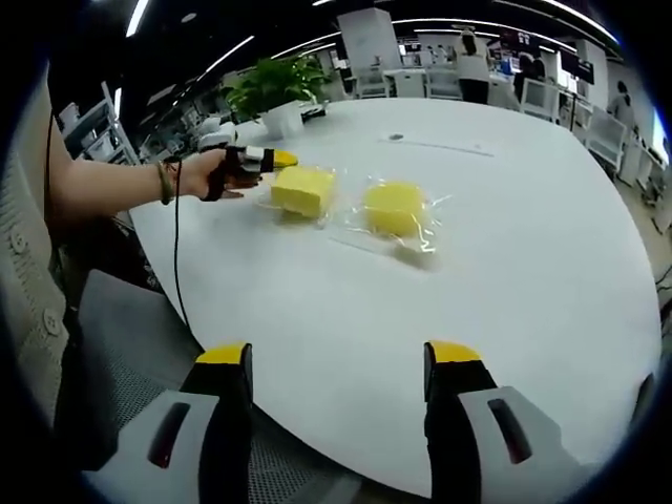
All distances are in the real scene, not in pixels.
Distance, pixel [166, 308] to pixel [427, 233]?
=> 44.7 centimeters.
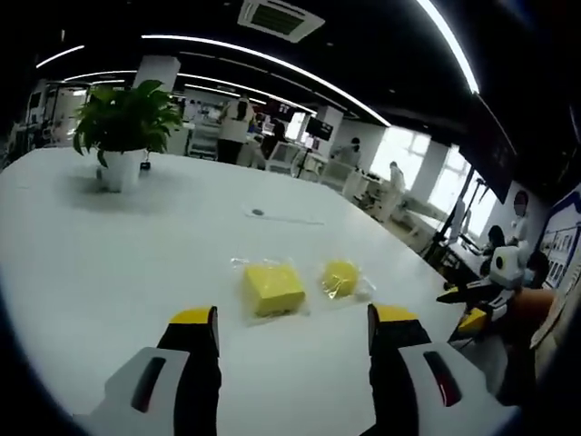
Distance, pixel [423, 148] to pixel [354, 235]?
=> 524.8 centimeters.
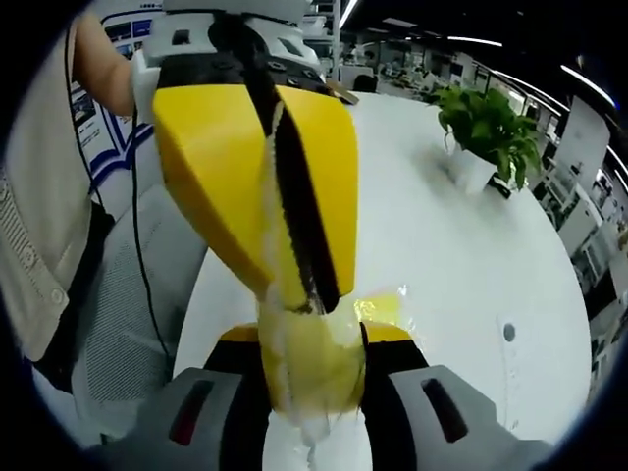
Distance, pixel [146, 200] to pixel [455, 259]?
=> 59.6 centimeters.
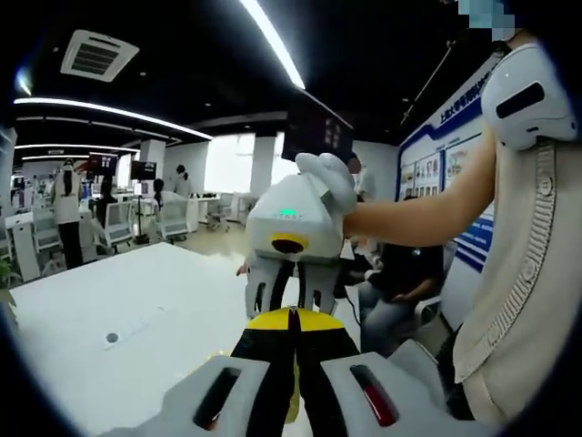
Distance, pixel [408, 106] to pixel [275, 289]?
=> 364.1 centimeters.
